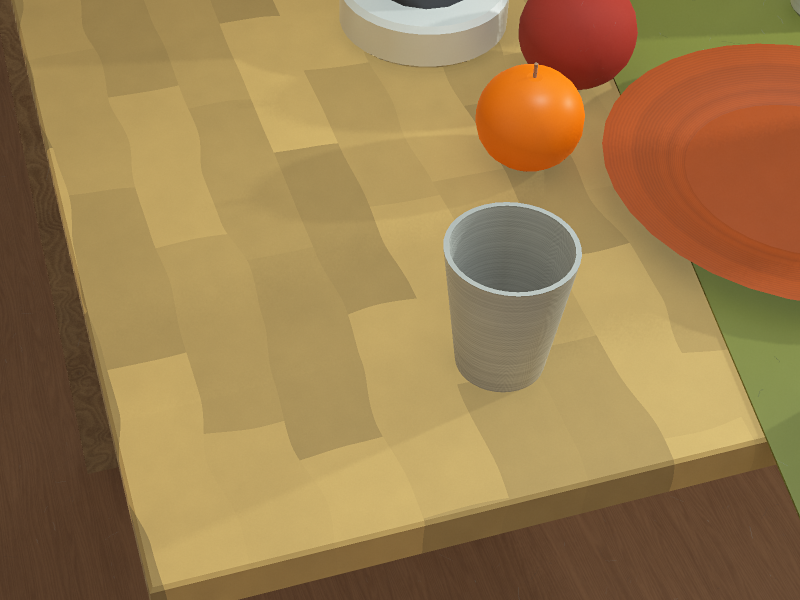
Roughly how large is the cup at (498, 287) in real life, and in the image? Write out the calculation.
Physical size ≈ 10.5 cm
Edges: (468, 380), (527, 204)
Apparent size = sqrt((527 - 468)^2 + (380 - 204)^2) = 186 px
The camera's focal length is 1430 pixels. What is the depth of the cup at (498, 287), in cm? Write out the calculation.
Depth = focal length * physical size / apparent size = 1430 * 10.5 / 186 = 80.7 cm
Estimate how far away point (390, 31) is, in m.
1.006
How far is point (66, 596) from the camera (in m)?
1.769
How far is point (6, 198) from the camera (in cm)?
229.3
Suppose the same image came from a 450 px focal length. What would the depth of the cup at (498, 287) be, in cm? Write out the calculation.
Depth = focal length * physical size / apparent size = 450 * 10.5 / 186 = 25.4 cm
